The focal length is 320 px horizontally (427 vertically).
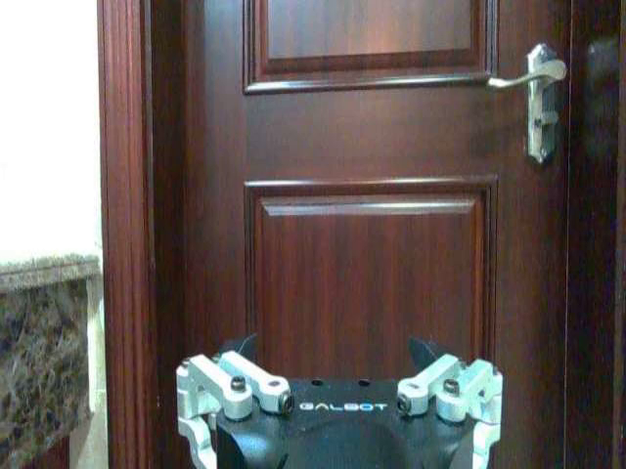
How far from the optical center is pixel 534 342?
568 mm

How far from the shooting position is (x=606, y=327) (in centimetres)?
47.3

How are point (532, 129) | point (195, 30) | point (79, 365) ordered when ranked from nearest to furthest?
1. point (79, 365)
2. point (532, 129)
3. point (195, 30)

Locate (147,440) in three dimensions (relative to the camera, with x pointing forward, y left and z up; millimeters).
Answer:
(514, 275, -246)

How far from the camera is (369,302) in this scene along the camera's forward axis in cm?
59.6

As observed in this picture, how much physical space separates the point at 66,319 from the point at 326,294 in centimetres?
41.3

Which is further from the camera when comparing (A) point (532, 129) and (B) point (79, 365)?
(A) point (532, 129)

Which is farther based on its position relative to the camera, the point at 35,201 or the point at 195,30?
the point at 195,30

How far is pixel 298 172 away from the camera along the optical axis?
1.967 feet

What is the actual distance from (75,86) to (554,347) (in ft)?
2.91

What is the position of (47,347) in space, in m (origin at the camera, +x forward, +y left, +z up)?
(0.446, 0.379, -0.116)

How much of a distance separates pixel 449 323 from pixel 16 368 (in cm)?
65.0

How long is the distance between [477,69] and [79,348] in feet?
2.47

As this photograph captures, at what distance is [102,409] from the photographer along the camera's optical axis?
52.9 centimetres

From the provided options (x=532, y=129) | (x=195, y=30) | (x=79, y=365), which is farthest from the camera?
(x=195, y=30)

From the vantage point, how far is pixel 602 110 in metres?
0.49

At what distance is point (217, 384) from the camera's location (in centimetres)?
13.7

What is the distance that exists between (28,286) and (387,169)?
53.8cm

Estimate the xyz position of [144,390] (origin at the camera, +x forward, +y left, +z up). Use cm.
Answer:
(51.2, 27.9, -18.5)

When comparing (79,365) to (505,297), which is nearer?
(79,365)

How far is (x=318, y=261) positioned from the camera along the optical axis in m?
0.60

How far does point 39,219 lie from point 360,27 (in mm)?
600

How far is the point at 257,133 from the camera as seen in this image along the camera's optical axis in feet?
1.98
